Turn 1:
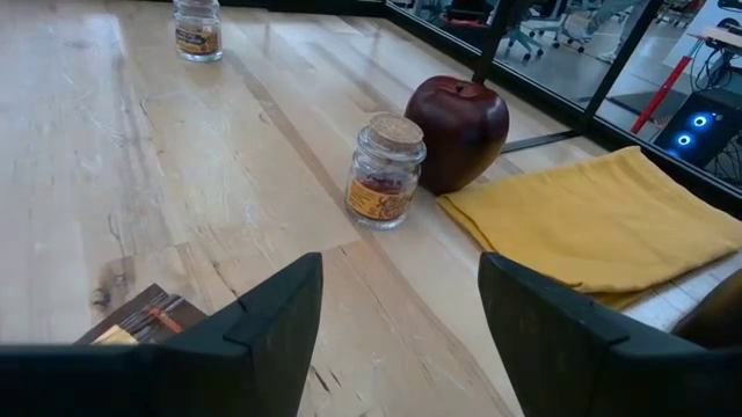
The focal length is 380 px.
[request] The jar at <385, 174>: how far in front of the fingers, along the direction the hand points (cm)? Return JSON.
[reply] {"result_cm": 10.2}
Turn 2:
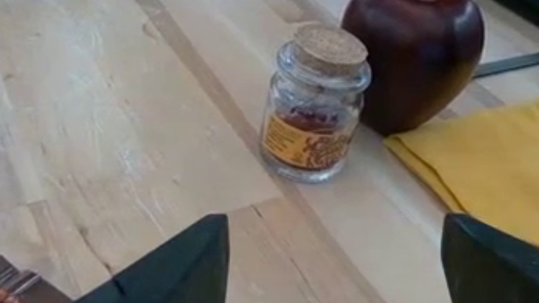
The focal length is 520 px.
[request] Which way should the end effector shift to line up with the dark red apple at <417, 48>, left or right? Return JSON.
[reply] {"result": "right"}
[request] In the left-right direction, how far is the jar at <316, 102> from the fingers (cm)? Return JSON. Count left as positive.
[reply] {"left_cm": 0.2}
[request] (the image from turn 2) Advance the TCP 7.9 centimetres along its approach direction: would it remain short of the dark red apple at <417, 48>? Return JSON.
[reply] {"result": true}
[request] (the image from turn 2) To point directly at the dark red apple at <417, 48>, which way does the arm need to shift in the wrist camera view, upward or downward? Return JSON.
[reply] {"result": "up"}
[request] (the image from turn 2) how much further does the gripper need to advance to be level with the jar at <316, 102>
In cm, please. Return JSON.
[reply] {"result_cm": 10.2}
